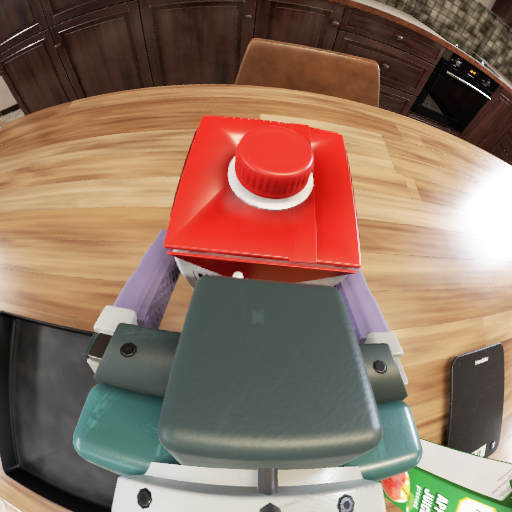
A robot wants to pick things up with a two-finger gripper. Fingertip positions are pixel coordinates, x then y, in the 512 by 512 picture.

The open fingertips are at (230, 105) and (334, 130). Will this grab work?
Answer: No

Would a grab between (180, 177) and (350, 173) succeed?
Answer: Yes

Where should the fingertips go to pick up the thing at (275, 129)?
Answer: [[206, 160], [335, 185]]

